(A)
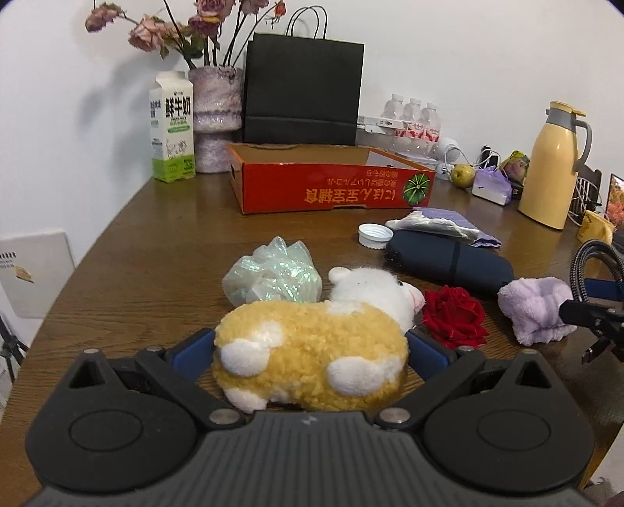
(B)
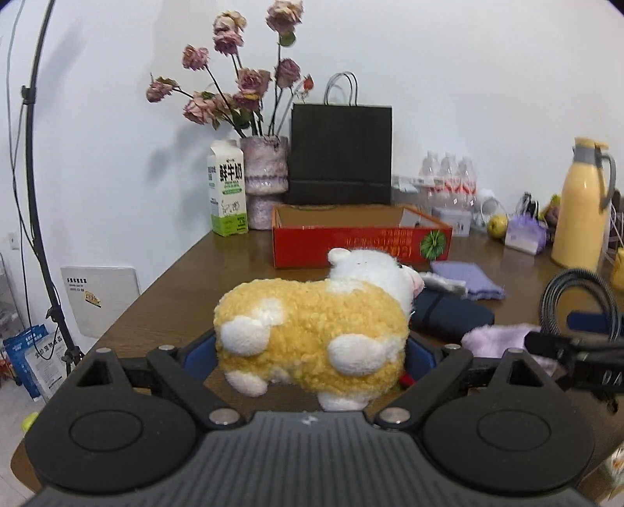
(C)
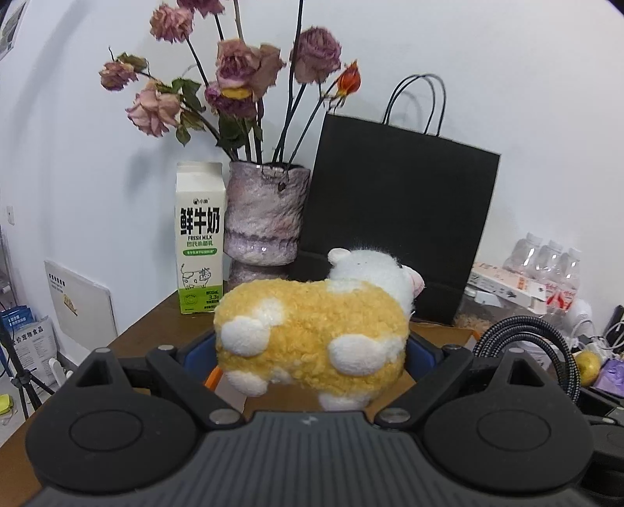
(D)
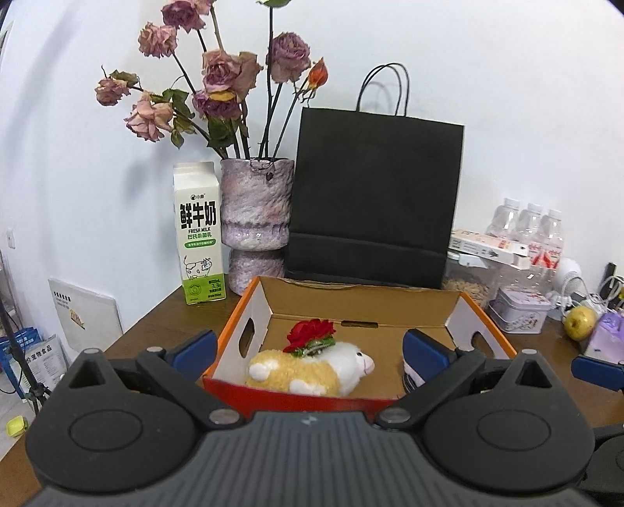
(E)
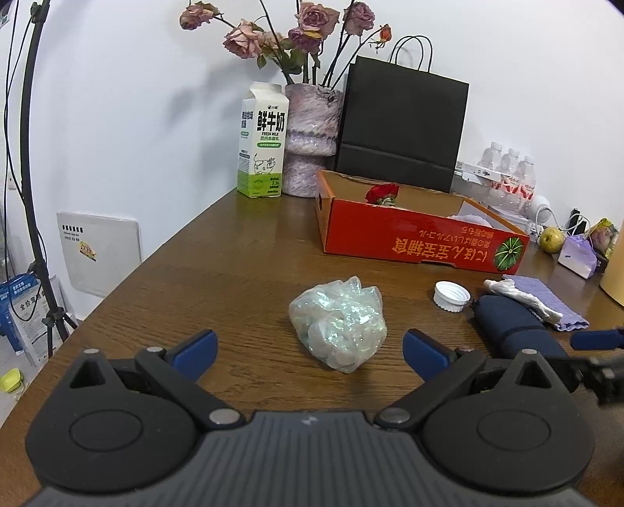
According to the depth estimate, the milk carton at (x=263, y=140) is 51.0 centimetres from the camera.
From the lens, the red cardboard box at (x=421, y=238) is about 35.0 centimetres away.
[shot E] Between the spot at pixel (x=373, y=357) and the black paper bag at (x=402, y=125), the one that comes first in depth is the spot at pixel (x=373, y=357).
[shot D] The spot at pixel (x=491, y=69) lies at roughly 39.0 centimetres from the camera.
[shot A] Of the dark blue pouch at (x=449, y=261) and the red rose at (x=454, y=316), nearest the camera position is the red rose.
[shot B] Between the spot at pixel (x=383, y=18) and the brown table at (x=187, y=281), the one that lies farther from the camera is the spot at pixel (x=383, y=18).
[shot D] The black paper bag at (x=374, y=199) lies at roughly 41.7 centimetres from the camera.
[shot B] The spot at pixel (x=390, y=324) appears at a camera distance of 11.6 centimetres.
